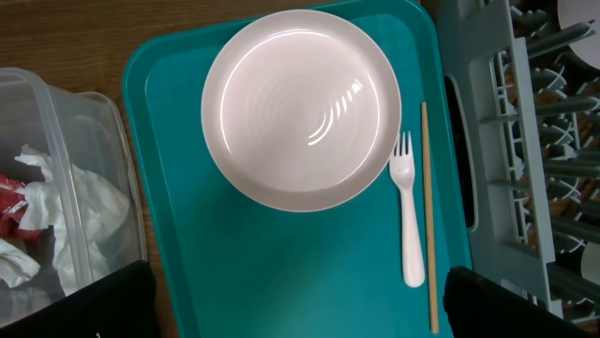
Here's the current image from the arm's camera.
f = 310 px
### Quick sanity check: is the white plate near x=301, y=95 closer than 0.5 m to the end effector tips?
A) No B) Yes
B) Yes

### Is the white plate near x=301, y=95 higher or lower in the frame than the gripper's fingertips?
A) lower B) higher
B) higher

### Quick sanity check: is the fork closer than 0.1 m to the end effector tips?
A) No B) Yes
A) No

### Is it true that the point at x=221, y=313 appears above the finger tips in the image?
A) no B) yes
A) no

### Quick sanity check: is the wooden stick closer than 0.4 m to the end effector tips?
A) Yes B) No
A) Yes

